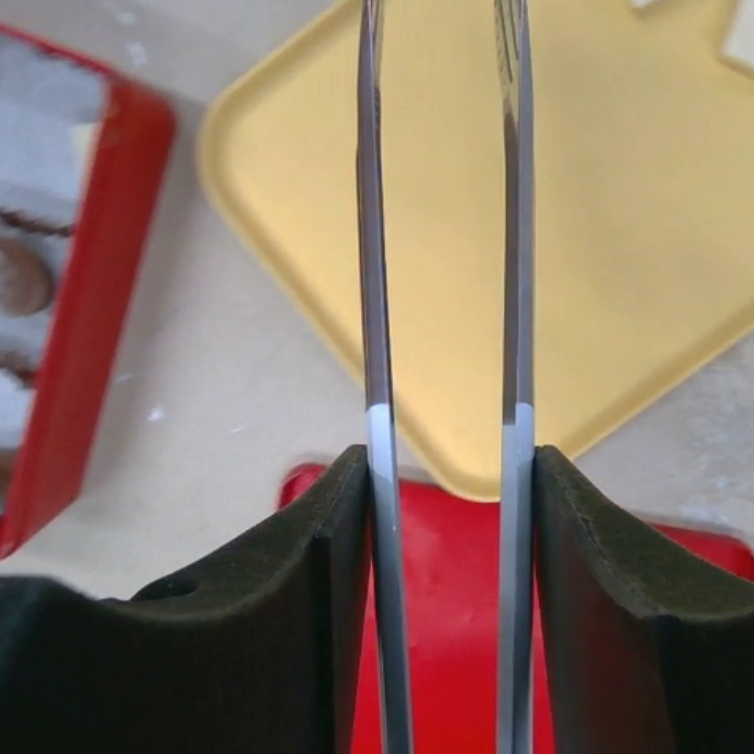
### State whether the gripper appears to the left or right of the yellow tray at 723,184 in the photo.
Left

### From the chocolate at 14,278, is the gripper toward the left or right edge of the image?
Right

### Along the gripper's pointing axis, does a displacement of 10 centimetres leave the fingertips short of the plane level with the yellow tray at 723,184? True or false?
True

